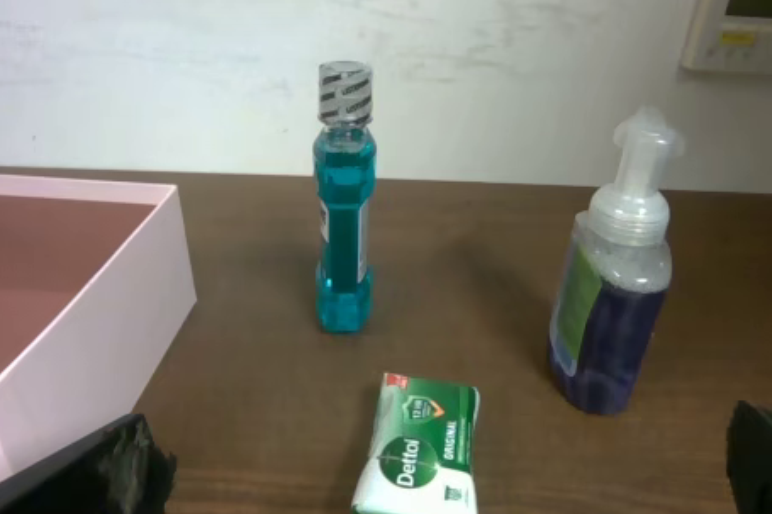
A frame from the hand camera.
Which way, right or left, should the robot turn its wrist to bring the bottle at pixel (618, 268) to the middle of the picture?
right
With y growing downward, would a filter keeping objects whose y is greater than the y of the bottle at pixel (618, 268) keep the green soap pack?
yes
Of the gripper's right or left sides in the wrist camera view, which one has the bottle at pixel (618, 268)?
right
